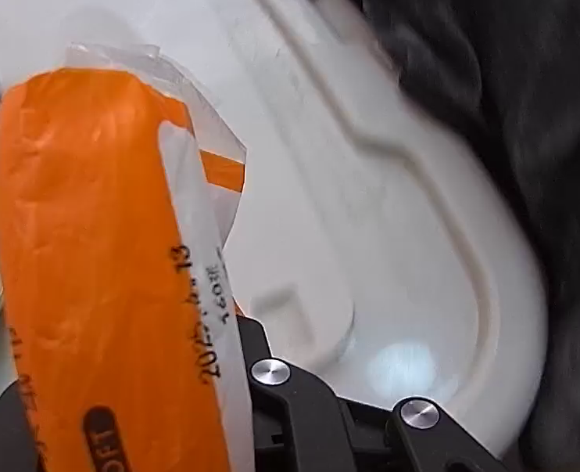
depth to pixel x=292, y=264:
7.5 inches
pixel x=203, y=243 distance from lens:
2.7 inches
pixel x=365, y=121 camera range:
8.4 inches
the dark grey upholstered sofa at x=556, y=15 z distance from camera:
5.5 inches
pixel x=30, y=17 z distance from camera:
10.4 inches
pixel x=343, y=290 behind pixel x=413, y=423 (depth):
4.3 inches
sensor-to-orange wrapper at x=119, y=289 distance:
2.3 inches
